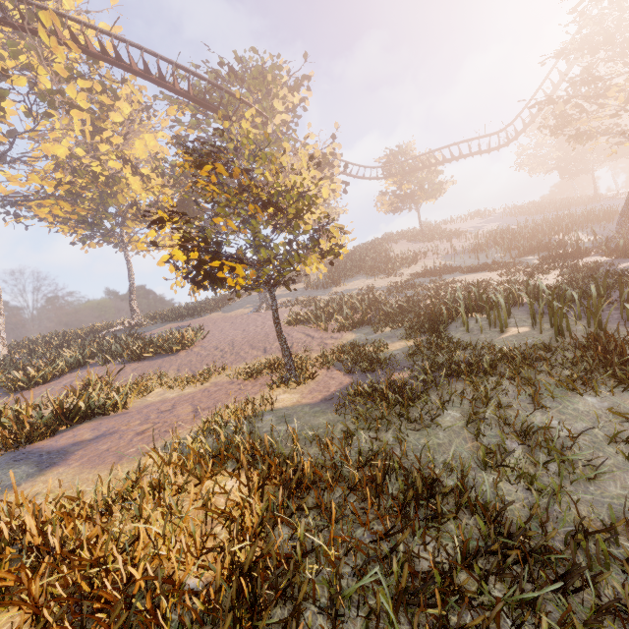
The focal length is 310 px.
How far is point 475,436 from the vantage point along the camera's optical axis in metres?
4.53

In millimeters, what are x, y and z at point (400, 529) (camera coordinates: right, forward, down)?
(808, 2955, 2018)

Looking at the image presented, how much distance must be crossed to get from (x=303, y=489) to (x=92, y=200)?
3291cm

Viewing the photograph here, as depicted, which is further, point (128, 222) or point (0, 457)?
point (128, 222)

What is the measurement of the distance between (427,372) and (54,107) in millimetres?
29267

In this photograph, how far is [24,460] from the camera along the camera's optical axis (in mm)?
6242

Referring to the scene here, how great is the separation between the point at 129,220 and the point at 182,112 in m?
11.2

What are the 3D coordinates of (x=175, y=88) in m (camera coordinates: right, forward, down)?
(-8.46, 19.12, -13.72)

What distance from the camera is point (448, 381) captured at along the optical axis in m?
5.84

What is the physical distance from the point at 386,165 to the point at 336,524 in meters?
42.2

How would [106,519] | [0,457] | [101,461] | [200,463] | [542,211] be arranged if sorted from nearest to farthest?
1. [106,519]
2. [200,463]
3. [101,461]
4. [0,457]
5. [542,211]

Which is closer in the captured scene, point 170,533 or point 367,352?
point 170,533

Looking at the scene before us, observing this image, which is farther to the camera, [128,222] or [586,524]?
[128,222]

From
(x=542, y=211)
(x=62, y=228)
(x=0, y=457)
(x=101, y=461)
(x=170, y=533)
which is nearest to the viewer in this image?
(x=170, y=533)

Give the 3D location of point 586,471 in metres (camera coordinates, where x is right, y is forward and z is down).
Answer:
(3.29, 3.80, 1.90)

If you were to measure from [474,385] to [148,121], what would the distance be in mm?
36518

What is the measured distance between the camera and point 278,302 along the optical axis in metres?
26.9

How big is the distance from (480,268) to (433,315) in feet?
45.0

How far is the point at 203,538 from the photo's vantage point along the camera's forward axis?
2875 millimetres

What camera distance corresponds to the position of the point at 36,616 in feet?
7.75

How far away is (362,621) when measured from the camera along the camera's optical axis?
2.40 m

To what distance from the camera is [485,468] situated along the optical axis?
390cm

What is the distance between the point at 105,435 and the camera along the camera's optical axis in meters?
6.96
